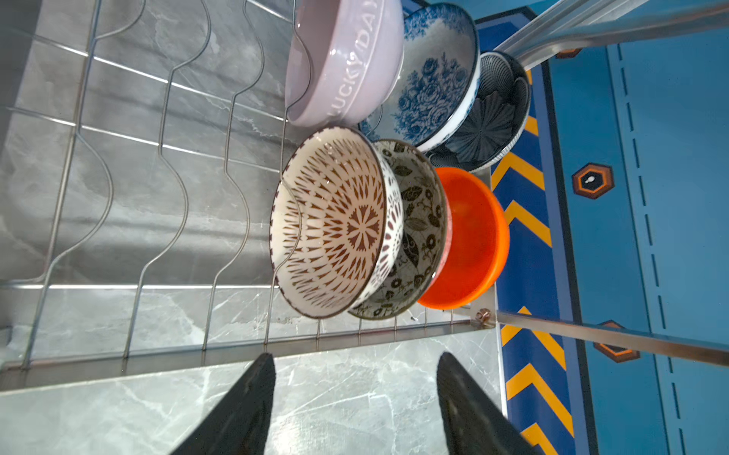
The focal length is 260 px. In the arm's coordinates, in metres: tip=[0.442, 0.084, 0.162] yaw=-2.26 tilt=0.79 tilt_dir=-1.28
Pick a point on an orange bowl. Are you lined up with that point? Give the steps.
Orange bowl: at (479, 243)
Spot straight below the gripper: (274, 310)
Error right in the image ≈ 0.144 m
Error up in the image ≈ 0.054 m
Image right, in the arm's axes = (cos(yaw), sin(yaw)) = (cos(-2.26), sin(-2.26)) = (-0.636, -0.772)
Image up, in the arm's axes = (-sin(yaw), cos(yaw)) = (0.772, -0.636)
Move = error right × image right + error up × image up = 0.144 × (-0.636, -0.772) + 0.054 × (0.772, -0.636) = (-0.050, -0.146) m
New position = tip + move = (0.442, 0.084) + (-0.050, -0.146) = (0.392, -0.062) m
Length of the move = √((-0.050)² + (-0.146)²) = 0.154 m
Lined up (within 0.02 m)? 0.154 ≥ 0.02, so no
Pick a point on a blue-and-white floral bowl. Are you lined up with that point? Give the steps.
Blue-and-white floral bowl: at (421, 114)
Spot straight below the gripper: (274, 310)
Error right in the image ≈ 0.126 m
Error up in the image ≈ 0.180 m
Image right, in the arm's axes = (cos(yaw), sin(yaw)) = (cos(-2.26), sin(-2.26)) = (-0.636, -0.772)
Image up, in the arm's axes = (-sin(yaw), cos(yaw)) = (0.772, -0.636)
Move = error right × image right + error up × image up = 0.126 × (-0.636, -0.772) + 0.180 × (0.772, -0.636) = (0.059, -0.212) m
New position = tip + move = (0.442, 0.084) + (0.059, -0.212) = (0.501, -0.128) m
Length of the move = √(0.059² + (-0.212)²) = 0.220 m
Lined up (within 0.02 m)? 0.220 ≥ 0.02, so no
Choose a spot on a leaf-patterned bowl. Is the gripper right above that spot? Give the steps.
Leaf-patterned bowl: at (426, 231)
Spot straight below the gripper: (274, 310)
Error right in the image ≈ 0.094 m
Error up in the image ≈ 0.061 m
Image right, in the arm's axes = (cos(yaw), sin(yaw)) = (cos(-2.26), sin(-2.26)) = (-0.636, -0.772)
Image up, in the arm's axes = (-sin(yaw), cos(yaw)) = (0.772, -0.636)
Move = error right × image right + error up × image up = 0.094 × (-0.636, -0.772) + 0.061 × (0.772, -0.636) = (-0.013, -0.111) m
New position = tip + move = (0.442, 0.084) + (-0.013, -0.111) = (0.429, -0.027) m
Length of the move = √((-0.013)² + (-0.111)²) = 0.112 m
Lined up (within 0.02 m)? 0.112 ≥ 0.02, so no
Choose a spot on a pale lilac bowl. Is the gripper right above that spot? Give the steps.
Pale lilac bowl: at (350, 32)
Spot straight below the gripper: (274, 310)
Error right in the image ≈ 0.004 m
Error up in the image ≈ 0.148 m
Image right, in the arm's axes = (cos(yaw), sin(yaw)) = (cos(-2.26), sin(-2.26)) = (-0.636, -0.772)
Image up, in the arm's axes = (-sin(yaw), cos(yaw)) = (0.772, -0.636)
Move = error right × image right + error up × image up = 0.004 × (-0.636, -0.772) + 0.148 × (0.772, -0.636) = (0.112, -0.097) m
New position = tip + move = (0.442, 0.084) + (0.112, -0.097) = (0.554, -0.013) m
Length of the move = √(0.112² + (-0.097)²) = 0.148 m
Lined up (within 0.02 m)? 0.148 ≥ 0.02, so no
